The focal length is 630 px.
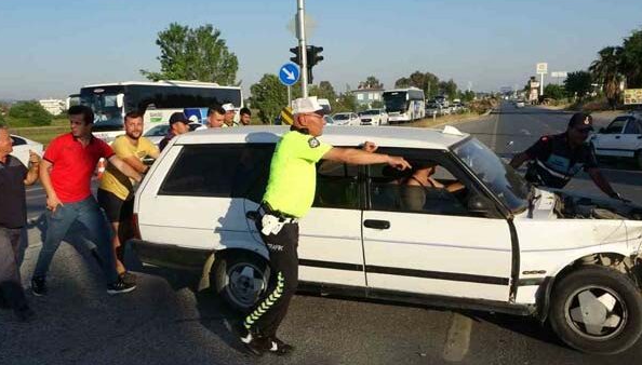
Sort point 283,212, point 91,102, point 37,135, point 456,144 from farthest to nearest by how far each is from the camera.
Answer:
1. point 37,135
2. point 91,102
3. point 456,144
4. point 283,212

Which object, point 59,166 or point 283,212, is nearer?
point 283,212

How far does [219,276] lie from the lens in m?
5.13

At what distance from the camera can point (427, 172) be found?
15.3 ft

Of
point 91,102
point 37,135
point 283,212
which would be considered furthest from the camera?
point 37,135

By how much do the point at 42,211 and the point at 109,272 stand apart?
573 cm

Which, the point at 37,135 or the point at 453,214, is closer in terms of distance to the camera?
the point at 453,214

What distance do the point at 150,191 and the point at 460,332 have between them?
279cm

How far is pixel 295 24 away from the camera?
1678 centimetres

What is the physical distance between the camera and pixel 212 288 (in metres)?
5.25

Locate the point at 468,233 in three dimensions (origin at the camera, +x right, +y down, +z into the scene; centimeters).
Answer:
(102, 36, 435)

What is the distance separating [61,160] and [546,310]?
420 centimetres

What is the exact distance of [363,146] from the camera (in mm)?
4491

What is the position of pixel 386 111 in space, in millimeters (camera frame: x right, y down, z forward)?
(5044, -5465, 48568)

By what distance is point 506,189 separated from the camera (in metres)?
4.64

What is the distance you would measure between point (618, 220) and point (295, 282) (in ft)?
7.30

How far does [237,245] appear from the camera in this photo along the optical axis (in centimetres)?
498

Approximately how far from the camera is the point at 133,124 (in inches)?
235

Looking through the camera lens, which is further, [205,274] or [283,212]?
[205,274]

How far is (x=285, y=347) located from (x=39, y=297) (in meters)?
2.69

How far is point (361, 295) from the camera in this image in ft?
15.5

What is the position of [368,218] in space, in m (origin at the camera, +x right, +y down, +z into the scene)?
(0.34, 0.27, 4.58)

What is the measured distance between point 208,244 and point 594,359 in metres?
2.98
